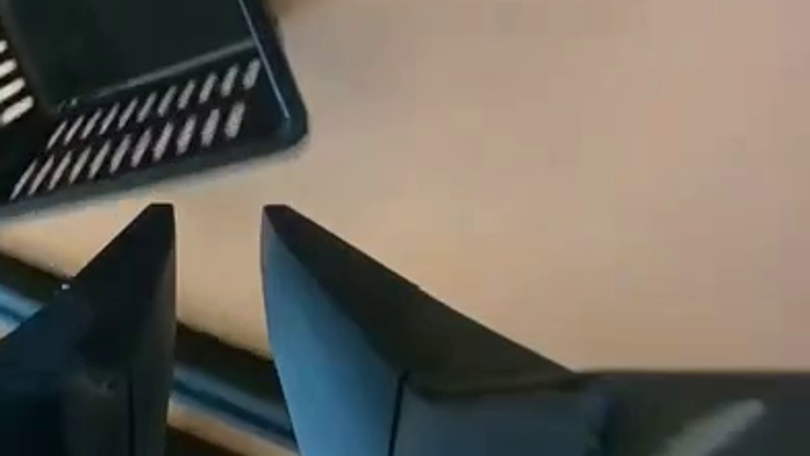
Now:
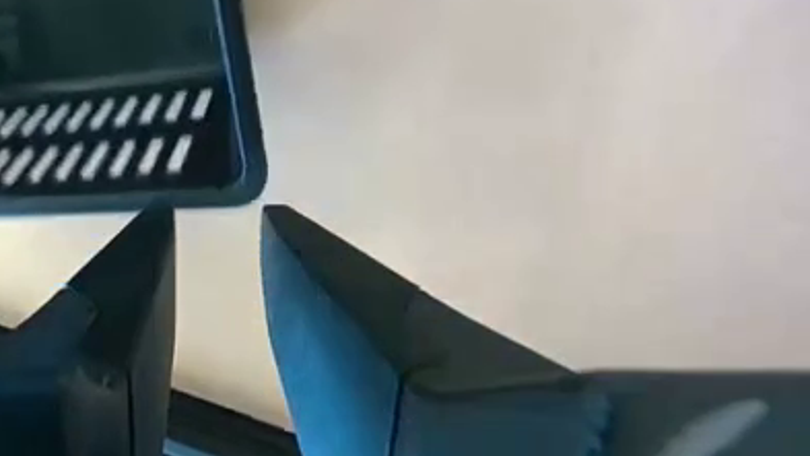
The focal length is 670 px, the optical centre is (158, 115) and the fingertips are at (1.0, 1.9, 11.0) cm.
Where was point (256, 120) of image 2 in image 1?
[293, 85]
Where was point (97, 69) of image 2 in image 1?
[158, 62]
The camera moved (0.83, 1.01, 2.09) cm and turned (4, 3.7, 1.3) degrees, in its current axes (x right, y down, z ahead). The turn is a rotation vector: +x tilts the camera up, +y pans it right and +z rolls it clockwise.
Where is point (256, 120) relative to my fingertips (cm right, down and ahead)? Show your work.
Same point in image 1: (293, 85)
Lens distortion: small
Without the rotation = (293, 85) rotated by (-4, -3.7, -1.3) degrees = (248, 129)
Disparity in y = 129 − 120 = 9 px, too small to triangulate
Estimated depth ≈ 14.9 cm
Right of the camera = (x − centre x) × depth ÷ focal length = (256 − 158) × 14.9 ÷ 670 = 2.2 cm
Down from the camera = (y − centre y) × depth ÷ focal length = (120 − 115) × 14.9 ÷ 670 = 0.1 cm
From the fingertips = (right, down, depth) − fingertips = (2.2, 0.1, 14.9) − (1.0, 1.9, 11.0) = (1.2, -1.8, 3.9) cm
If I closed now, would that point be between the fingertips? no
